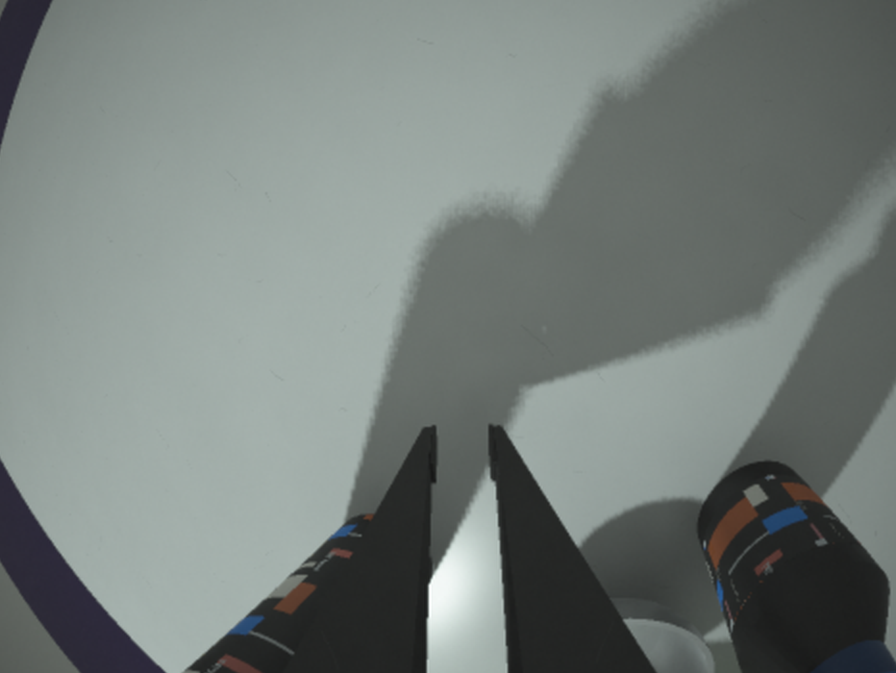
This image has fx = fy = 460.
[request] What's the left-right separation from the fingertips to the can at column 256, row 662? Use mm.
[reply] left 63 mm
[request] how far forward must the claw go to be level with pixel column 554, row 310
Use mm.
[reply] about 30 mm
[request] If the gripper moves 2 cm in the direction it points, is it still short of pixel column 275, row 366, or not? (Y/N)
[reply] Y
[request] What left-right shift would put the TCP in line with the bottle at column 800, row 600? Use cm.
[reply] right 9.0 cm
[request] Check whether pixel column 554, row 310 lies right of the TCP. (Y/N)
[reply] Y
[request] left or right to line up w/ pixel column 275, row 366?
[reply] left
